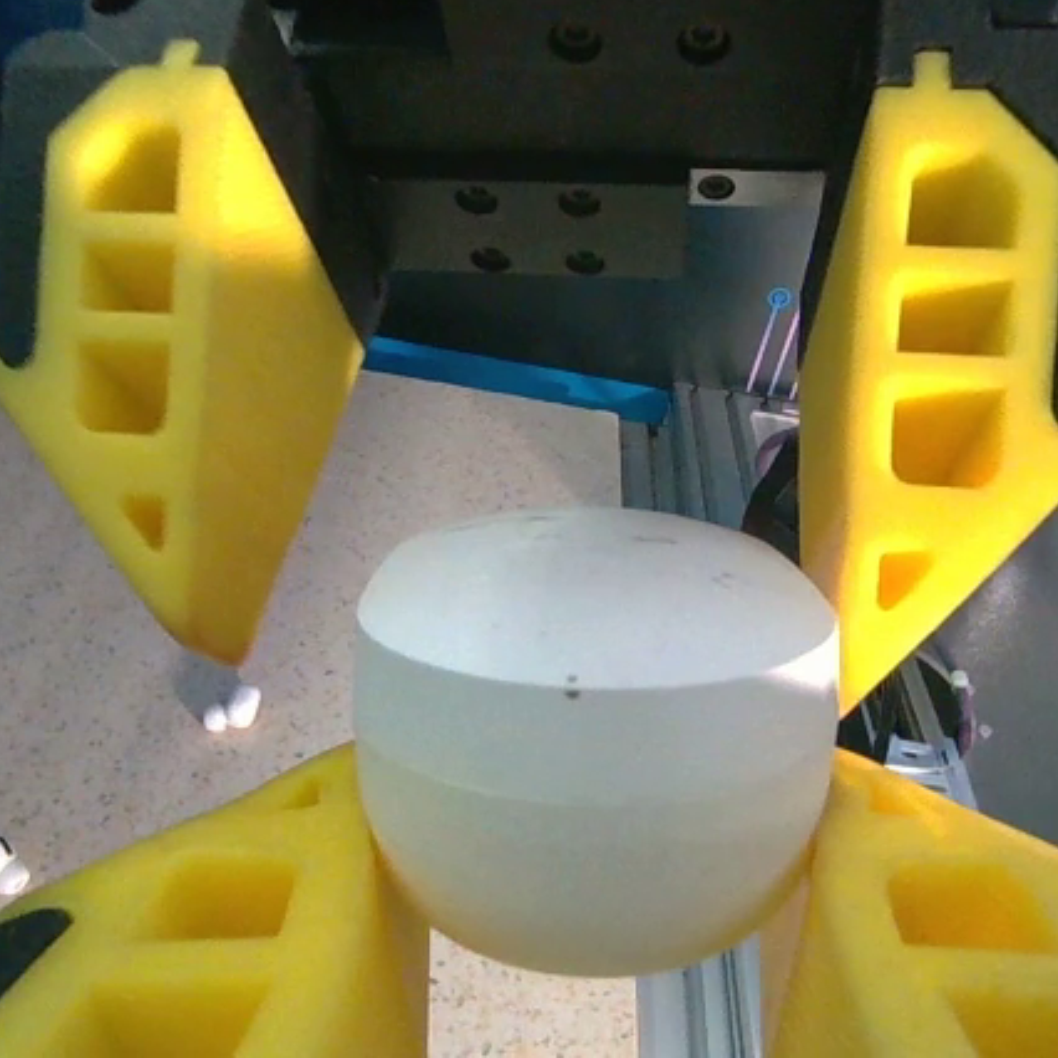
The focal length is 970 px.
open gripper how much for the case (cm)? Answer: 3.6 cm
